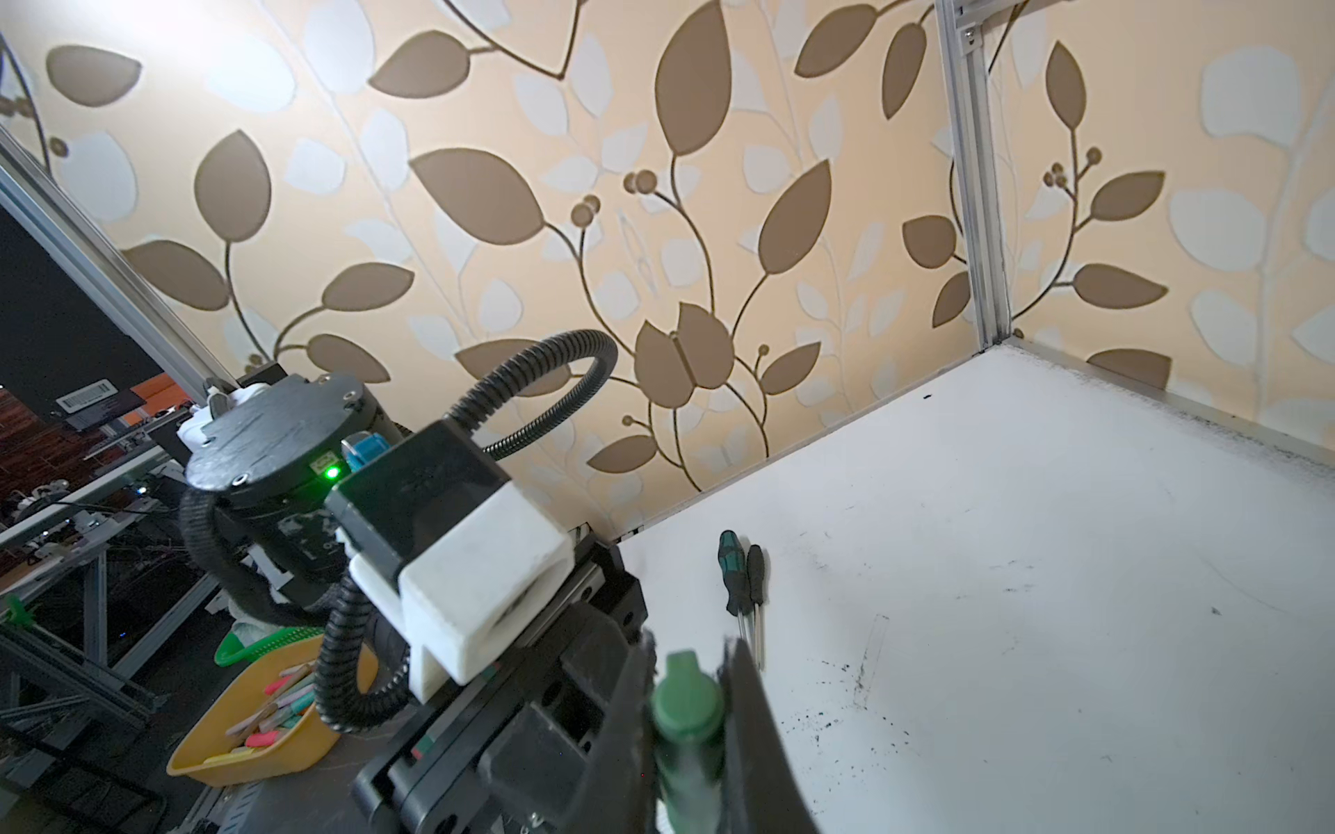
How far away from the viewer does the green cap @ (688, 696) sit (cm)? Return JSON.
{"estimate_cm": 7.3}

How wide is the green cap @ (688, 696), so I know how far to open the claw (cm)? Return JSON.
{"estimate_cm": 1.1}

